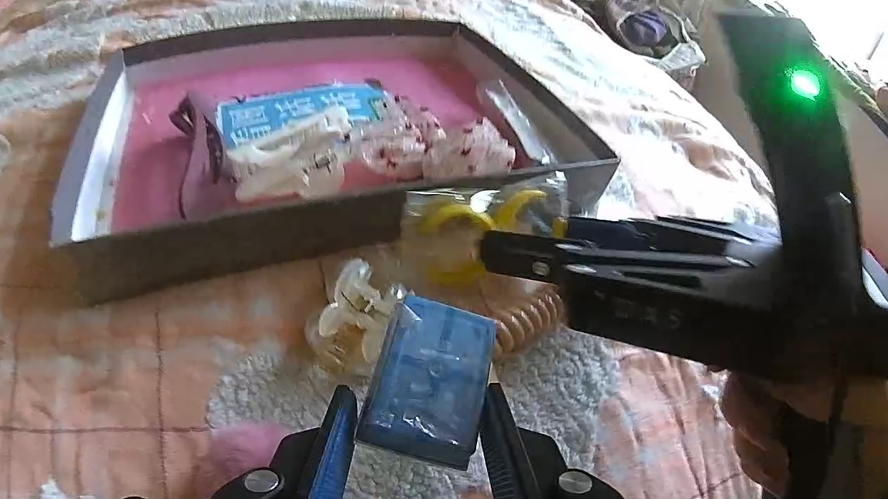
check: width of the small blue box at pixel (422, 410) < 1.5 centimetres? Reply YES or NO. NO
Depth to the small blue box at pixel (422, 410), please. 11.1 centimetres, roughly.
